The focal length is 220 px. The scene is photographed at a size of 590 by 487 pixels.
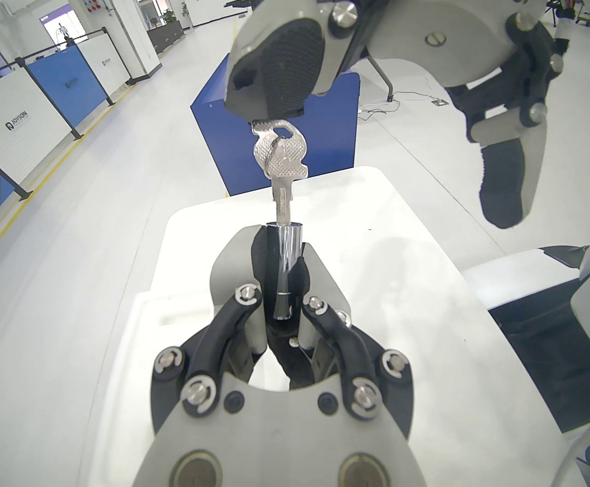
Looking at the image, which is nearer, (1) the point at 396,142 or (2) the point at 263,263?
(2) the point at 263,263

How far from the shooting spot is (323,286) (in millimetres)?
96

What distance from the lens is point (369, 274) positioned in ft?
1.34

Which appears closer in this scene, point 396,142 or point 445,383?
point 445,383

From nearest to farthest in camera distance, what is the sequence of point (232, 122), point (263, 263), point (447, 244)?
1. point (263, 263)
2. point (232, 122)
3. point (447, 244)

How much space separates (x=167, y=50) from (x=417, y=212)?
7.82 meters

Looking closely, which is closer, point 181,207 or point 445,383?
point 445,383

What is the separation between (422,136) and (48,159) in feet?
14.51

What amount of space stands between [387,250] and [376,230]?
0.180 ft

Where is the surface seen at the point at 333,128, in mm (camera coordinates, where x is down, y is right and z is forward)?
(-310, 131, 566)

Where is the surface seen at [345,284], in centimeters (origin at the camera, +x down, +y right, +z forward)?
(6.7, 11.6, 40.6)

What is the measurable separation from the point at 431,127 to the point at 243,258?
2.33 metres

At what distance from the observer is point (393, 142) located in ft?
5.66

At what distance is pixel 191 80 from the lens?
3.87 m

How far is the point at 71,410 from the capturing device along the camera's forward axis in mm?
891

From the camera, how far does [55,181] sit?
2402 millimetres

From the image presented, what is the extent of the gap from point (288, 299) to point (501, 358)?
0.38m

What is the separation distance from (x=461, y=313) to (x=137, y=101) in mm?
5235

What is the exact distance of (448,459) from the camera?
0.23 meters

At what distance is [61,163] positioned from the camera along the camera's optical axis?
2.74 m

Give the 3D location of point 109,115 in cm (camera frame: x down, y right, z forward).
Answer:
(-229.2, -299.7, 361.3)

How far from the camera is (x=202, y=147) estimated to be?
2.20 m

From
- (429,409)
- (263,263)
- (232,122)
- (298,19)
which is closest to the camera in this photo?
(298,19)
